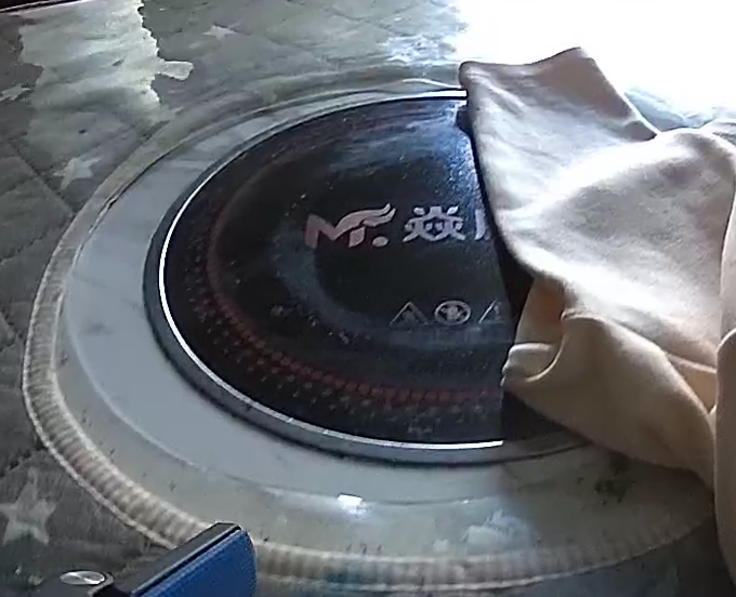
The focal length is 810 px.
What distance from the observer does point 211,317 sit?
291mm

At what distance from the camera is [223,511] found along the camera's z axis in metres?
0.222

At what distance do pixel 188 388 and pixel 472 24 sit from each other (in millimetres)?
329

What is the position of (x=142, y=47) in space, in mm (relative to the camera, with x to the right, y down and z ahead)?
(-154, -165, 502)

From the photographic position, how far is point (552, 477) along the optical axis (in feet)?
0.723

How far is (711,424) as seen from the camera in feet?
0.659

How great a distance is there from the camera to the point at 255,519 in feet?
0.721

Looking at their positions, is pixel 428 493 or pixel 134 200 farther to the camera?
pixel 134 200

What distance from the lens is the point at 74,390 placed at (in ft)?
0.869

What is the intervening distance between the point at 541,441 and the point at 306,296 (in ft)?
0.351

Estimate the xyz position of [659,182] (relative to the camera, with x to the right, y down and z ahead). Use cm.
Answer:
(11.4, -4.7, 30.0)

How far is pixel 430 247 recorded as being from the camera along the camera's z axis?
0.315 meters

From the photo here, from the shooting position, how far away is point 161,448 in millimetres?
244

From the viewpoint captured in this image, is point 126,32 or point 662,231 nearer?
point 662,231

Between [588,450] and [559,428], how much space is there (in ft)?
0.039

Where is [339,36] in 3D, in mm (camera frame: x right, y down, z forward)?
(-22, -163, 483)

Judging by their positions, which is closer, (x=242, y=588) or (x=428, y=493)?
(x=242, y=588)

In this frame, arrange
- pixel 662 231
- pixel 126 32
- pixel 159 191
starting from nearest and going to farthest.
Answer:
pixel 662 231 → pixel 159 191 → pixel 126 32

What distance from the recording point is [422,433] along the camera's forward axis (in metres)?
0.240

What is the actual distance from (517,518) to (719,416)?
0.201ft

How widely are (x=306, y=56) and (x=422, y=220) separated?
0.183 meters

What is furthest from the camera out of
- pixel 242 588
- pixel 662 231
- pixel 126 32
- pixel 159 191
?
pixel 126 32

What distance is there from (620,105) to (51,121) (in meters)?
0.311
